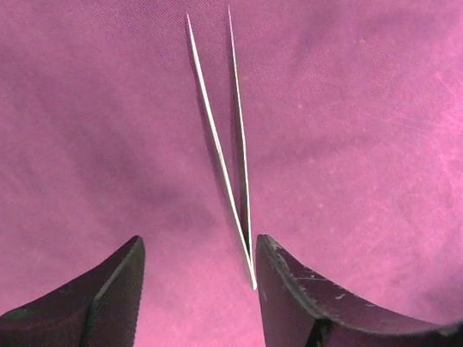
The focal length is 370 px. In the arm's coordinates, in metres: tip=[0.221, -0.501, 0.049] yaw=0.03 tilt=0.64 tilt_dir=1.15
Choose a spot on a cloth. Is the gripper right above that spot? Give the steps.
Cloth: at (21, 136)
Spot straight below the gripper: (181, 219)
Offset right in the picture ≈ -0.065 m
Offset up in the picture ≈ 0.042 m
Picture right, in the arm's axes = (cos(yaw), sin(yaw)) = (cos(0.03), sin(0.03)) = (1.000, 0.030)
Picture up, in the arm's axes = (-sin(yaw), cos(yaw)) = (-0.030, 1.000)
Move = offset right · picture right + offset up · picture up = -0.065 · (1.000, 0.030) + 0.042 · (-0.030, 1.000) = (-0.066, 0.040) m
Goal = tip + move = (0.221, -0.501) + (-0.066, 0.040) = (0.155, -0.461) m
Length of the move = √((-0.066)² + 0.040²) = 0.077 m
Lined up (within 0.02 m)? 0.077 ≥ 0.02, so no
